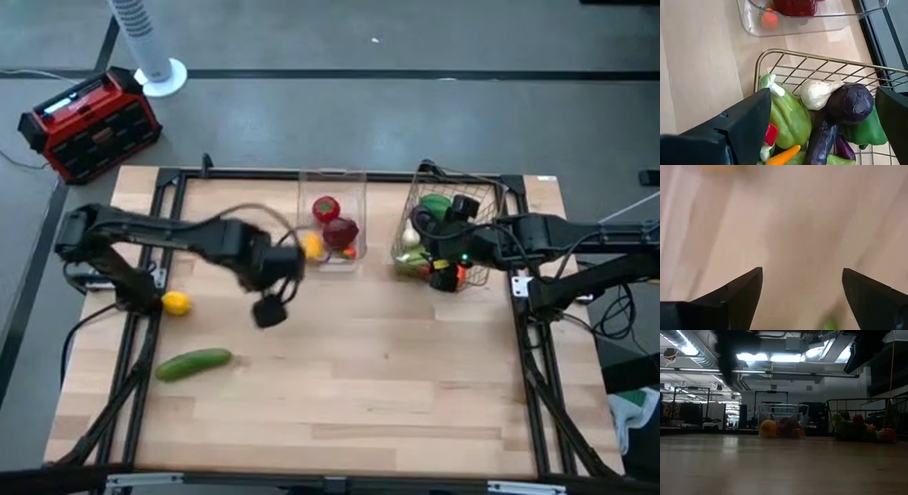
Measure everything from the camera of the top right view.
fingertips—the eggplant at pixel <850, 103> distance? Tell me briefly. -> 166 millimetres away.
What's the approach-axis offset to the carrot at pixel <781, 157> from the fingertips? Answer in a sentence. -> It's 99 millimetres.
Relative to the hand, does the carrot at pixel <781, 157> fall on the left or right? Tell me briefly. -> Confirmed: left.
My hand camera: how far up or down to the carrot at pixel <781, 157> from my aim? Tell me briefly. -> Around 152 millimetres down, I think.
